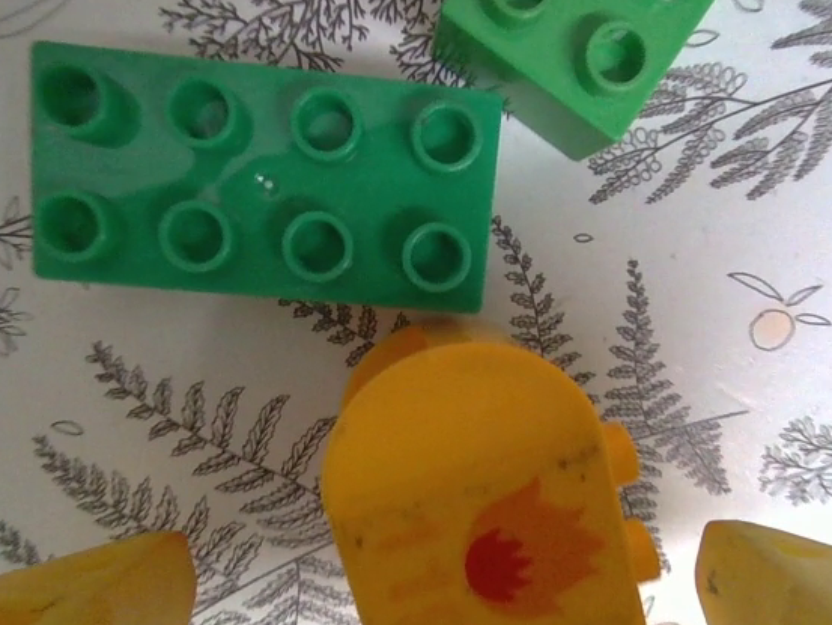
Which side of the frame should the arm head for if it wants to touch the square green four-stud brick seen at (579, 54): left or right?
(A) left
(B) right
=> B
Panning a tight window horizontally from the square green four-stud brick seen at (579, 54) toward the long green eight-stud brick seen at (256, 175): is that a pan to the left or right?
(A) right
(B) left
=> B
Compared with the square green four-stud brick seen at (579, 54), does the long green eight-stud brick seen at (256, 175) have more room between it and the photo's bottom edge?
(A) no
(B) yes
=> A
A hand reaching in from which edge of the photo is more likely to knock the long green eight-stud brick seen at (256, 175), right or left?
(A) right
(B) left
=> B
